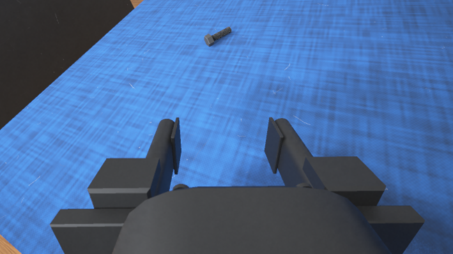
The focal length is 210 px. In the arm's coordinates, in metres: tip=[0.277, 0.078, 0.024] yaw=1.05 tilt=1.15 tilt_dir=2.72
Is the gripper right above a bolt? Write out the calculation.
Bolt: at (216, 36)
Going straight down, the gripper lands at: (232, 164)
Gap right in the image ≈ -0.005 m
Gap up in the image ≈ 0.159 m
Image right, in the arm's axes = (cos(yaw), sin(yaw)) = (cos(1.05), sin(1.05)) = (0.498, 0.867)
Image up, in the arm's axes = (-sin(yaw), cos(yaw)) = (-0.867, 0.498)
Move = gap right · image right + gap up · image up = -0.005 · (0.498, 0.867) + 0.159 · (-0.867, 0.498) = (-0.140, 0.075) m
Target = tip + move = (0.277, 0.078) + (-0.140, 0.075) = (0.137, 0.153) m
Length of the move = √((-0.140)² + 0.075²) = 0.159 m
Lined up (within 0.02 m)? 0.159 ≥ 0.02, so no
